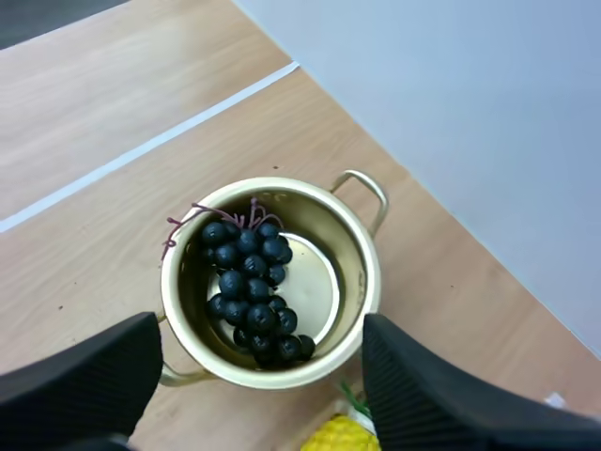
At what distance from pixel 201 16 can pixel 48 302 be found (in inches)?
15.68

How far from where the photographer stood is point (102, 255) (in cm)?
34.3

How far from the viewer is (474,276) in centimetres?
36.3

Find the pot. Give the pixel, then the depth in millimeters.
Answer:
[357, 272], 307 millimeters

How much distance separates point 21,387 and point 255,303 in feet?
0.712

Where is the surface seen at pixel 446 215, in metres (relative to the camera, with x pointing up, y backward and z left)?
(0.015, -0.389, -0.154)

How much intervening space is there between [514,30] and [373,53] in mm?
138

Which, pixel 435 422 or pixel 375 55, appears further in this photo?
pixel 375 55

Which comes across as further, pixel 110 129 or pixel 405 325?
pixel 110 129

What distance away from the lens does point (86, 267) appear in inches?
13.27

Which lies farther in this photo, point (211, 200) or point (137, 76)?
point (137, 76)

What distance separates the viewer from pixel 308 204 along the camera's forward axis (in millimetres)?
320

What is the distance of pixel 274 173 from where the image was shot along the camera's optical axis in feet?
1.298

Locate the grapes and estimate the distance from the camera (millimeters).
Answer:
(246, 287), 285 millimeters

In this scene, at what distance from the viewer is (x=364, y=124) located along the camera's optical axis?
1.389 feet

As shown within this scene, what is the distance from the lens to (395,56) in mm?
330

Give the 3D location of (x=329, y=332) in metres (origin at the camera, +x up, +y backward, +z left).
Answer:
(-0.090, -0.319, -0.023)

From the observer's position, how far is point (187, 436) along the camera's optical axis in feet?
0.948

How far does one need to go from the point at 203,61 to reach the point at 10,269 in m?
0.311
